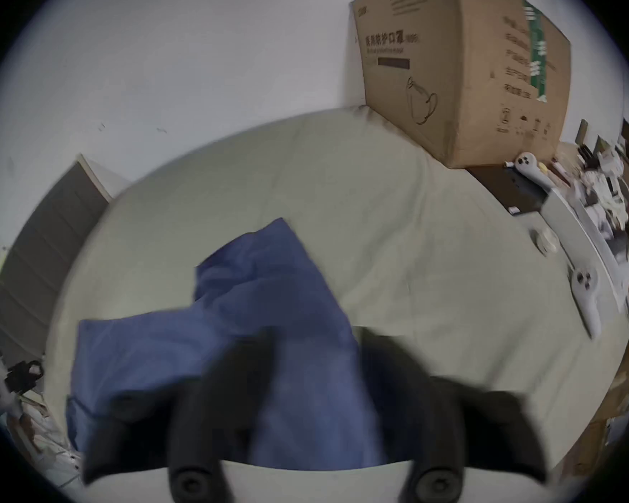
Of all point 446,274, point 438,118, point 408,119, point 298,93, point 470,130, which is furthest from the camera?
point 298,93

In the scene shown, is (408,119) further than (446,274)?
Yes

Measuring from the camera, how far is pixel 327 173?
0.396 metres

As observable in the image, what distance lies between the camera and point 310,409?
0.474 feet

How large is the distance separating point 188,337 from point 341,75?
0.971 meters

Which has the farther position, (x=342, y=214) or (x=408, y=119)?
(x=408, y=119)

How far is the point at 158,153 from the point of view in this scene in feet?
2.372

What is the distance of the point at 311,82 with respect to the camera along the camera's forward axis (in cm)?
64.2

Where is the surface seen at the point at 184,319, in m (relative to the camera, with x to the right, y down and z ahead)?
(-0.183, 0.096, 0.240)

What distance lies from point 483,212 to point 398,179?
0.560ft

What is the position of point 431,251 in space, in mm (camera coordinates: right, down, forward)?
(158, 1, 246)

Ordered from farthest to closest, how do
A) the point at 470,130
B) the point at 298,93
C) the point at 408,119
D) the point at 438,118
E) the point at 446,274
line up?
the point at 298,93 > the point at 408,119 > the point at 438,118 > the point at 470,130 > the point at 446,274

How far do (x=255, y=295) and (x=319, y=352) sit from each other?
0.108 m

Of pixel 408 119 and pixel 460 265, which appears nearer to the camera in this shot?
pixel 460 265

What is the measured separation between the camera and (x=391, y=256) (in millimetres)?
253

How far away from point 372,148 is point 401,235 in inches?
11.27

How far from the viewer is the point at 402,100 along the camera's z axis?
17.29 inches

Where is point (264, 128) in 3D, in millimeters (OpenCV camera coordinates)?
(-197, -481, 688)

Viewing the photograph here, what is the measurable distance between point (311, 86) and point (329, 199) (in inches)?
26.20

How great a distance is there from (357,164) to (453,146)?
21.8cm

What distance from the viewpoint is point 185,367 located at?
19.8 cm

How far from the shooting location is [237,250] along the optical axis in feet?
0.913

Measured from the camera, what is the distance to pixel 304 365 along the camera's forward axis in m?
0.170
